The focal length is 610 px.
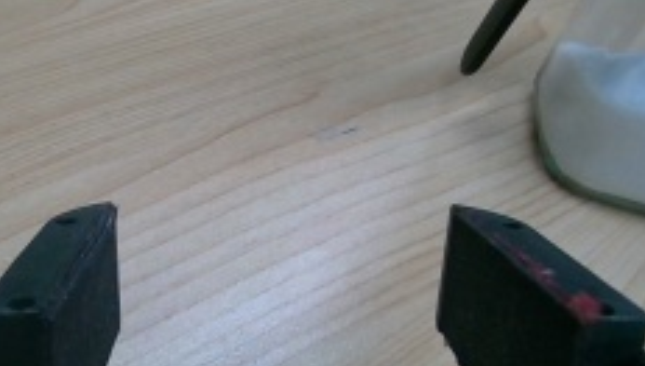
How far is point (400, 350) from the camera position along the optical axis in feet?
0.506

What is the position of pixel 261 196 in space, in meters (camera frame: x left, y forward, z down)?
(0.019, 0.180, 0.004)

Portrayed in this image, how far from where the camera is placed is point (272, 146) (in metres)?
0.197

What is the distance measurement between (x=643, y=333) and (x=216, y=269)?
0.347ft

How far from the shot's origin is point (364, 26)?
26.4 centimetres

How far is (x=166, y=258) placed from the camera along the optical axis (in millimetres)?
156

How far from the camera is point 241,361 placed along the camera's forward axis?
0.140m

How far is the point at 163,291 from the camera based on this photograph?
14.8cm

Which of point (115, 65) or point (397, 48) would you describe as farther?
point (397, 48)

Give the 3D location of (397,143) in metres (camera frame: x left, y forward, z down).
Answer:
(-0.024, 0.213, -0.013)

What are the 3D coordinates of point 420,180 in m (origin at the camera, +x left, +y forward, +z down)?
(-0.030, 0.202, -0.001)

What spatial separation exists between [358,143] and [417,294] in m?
0.060

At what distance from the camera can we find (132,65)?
0.689 ft

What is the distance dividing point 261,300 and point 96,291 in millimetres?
76

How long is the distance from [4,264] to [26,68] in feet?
0.273

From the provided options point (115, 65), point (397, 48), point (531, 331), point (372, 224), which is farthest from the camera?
point (397, 48)

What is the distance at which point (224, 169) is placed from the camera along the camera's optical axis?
0.604 ft

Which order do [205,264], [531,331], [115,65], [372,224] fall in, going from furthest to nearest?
[115,65]
[372,224]
[205,264]
[531,331]

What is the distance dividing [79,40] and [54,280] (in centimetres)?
16.6

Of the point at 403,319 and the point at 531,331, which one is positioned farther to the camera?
the point at 403,319

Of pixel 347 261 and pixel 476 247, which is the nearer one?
pixel 476 247

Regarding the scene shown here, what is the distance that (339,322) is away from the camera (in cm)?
15.5

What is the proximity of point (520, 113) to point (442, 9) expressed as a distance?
0.073m
